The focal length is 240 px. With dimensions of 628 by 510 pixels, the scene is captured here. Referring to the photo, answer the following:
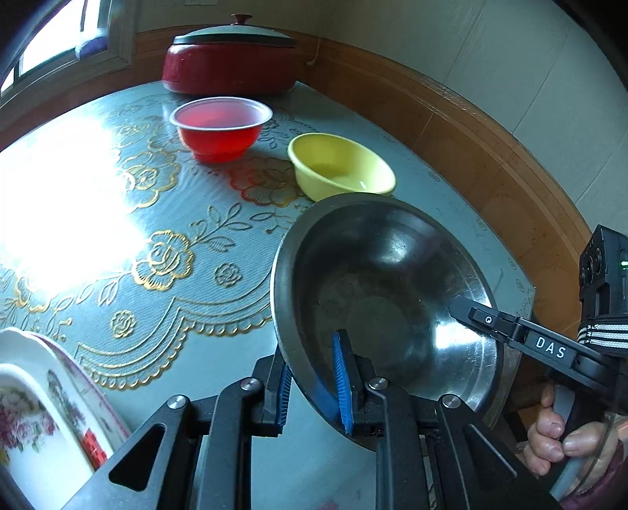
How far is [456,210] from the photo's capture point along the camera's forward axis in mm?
347

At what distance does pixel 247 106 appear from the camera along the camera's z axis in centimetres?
24.6

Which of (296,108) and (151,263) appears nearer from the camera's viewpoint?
(151,263)

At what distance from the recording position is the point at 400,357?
6.56 inches

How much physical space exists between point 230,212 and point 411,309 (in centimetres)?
17.9

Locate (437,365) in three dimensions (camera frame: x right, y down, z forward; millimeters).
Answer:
(97, 72, 161)

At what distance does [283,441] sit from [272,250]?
0.145m

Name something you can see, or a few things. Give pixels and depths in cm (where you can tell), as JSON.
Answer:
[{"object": "translucent red bowl", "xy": [220, 128]}, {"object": "red lidded pot", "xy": [232, 63]}, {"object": "yellow bowl", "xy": [342, 167], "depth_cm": 27.7}, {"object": "stainless steel bowl", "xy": [393, 298], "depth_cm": 18.4}, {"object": "counter", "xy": [165, 220], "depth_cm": 18.3}]

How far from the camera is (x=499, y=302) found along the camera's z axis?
253mm

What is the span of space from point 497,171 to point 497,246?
0.733 m

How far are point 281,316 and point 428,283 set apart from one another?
5.32 inches

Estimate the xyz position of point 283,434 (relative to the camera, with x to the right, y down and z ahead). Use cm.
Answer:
(-1.8, 10.0, 12.4)

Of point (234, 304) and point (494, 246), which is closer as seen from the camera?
point (234, 304)

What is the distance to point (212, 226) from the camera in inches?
7.62

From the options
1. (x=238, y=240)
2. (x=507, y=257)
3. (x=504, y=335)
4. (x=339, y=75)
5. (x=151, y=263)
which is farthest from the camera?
(x=339, y=75)

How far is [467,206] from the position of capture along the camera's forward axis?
0.375 meters

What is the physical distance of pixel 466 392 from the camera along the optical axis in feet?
0.431

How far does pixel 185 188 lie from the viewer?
20.9 cm
